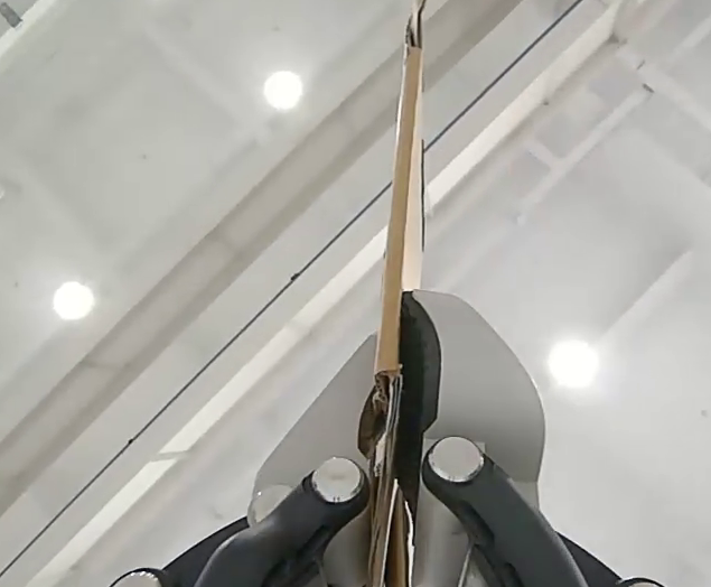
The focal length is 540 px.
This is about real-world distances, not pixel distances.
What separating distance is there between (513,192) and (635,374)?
1.273 meters

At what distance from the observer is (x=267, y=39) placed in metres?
3.417

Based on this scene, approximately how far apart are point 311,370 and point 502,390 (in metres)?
3.153

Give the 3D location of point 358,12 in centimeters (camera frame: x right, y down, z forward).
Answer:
(-1.8, -166.1, 331.5)

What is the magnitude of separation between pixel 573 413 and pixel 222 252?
220.6 cm

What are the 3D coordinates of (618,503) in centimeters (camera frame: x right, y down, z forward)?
(138.4, 115.4, 269.2)

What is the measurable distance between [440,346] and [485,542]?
4.4cm

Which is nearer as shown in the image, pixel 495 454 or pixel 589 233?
pixel 495 454

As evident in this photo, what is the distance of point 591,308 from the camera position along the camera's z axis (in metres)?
2.919

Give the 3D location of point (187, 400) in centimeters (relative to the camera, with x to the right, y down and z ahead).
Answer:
(-95.8, 61.0, 303.0)

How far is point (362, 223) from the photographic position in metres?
2.987

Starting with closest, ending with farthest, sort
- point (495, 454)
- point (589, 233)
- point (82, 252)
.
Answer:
point (495, 454) → point (589, 233) → point (82, 252)

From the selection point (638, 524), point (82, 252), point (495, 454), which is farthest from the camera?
point (82, 252)

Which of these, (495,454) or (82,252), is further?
(82,252)

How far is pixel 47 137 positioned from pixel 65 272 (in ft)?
2.978

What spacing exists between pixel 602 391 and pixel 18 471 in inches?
135.55

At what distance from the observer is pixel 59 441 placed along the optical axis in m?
3.357

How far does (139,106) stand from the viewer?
352.1 cm

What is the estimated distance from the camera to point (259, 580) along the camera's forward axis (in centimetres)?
7.1

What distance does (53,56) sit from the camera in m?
3.724

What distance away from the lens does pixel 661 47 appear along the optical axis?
3.069m

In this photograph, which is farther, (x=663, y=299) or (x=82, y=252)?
(x=82, y=252)

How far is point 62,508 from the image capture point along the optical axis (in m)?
3.224
